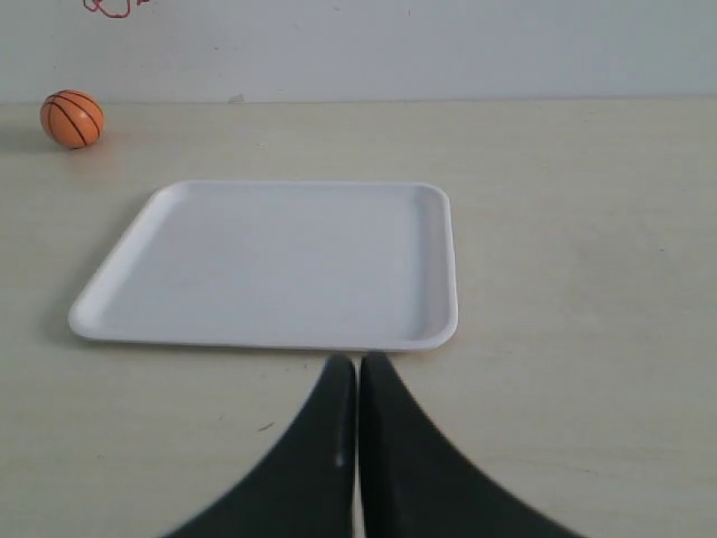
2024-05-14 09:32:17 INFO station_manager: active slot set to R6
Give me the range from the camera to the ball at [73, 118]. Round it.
Approximately 0.56 m.
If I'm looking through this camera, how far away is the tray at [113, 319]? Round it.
Roughly 0.38 m from the viewpoint.
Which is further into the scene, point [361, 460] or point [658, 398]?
That's point [658, 398].
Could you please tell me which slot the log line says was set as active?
R6
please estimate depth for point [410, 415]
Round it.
Somewhere near 0.09 m.
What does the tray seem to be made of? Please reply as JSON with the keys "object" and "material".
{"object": "tray", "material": "plastic"}
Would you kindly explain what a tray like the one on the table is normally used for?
It is normally used for holding or carrying items.
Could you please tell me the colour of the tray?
White
